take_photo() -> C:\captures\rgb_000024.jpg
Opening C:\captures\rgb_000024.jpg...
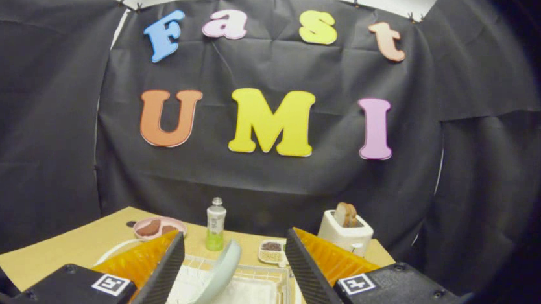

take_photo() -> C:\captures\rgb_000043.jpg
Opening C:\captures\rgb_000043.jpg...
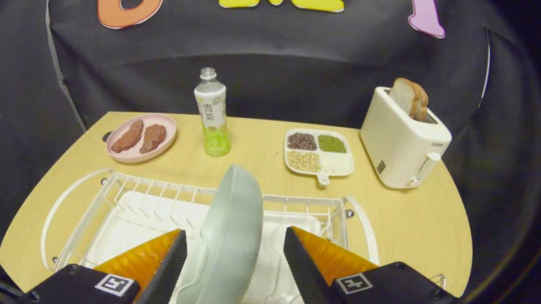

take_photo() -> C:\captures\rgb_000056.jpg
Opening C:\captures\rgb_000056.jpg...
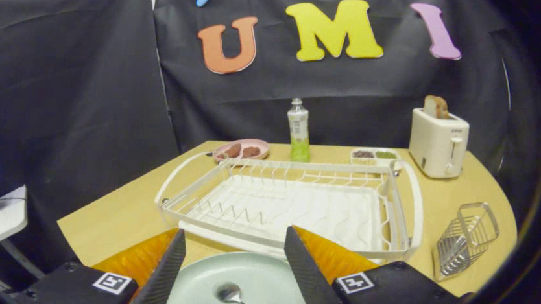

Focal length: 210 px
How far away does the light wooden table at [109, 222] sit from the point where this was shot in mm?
The photo places the light wooden table at [109, 222] at a depth of 368 millimetres.

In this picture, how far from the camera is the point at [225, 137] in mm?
The point at [225, 137] sits 1014 millimetres from the camera.

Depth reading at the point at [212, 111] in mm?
The point at [212, 111] has a depth from the camera of 970 millimetres.

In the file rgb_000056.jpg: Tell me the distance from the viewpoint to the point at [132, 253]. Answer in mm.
From the lens, the point at [132, 253] is about 85 millimetres away.

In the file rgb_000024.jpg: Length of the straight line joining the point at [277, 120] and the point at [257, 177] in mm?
The distance of the point at [277, 120] from the point at [257, 177] is about 281 millimetres.

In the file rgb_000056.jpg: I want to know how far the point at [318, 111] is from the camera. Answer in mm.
From where the picture was taken, the point at [318, 111] is about 806 millimetres away.

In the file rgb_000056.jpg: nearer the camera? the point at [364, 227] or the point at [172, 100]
Of the point at [364, 227] and the point at [172, 100], the shallower in depth is the point at [364, 227].

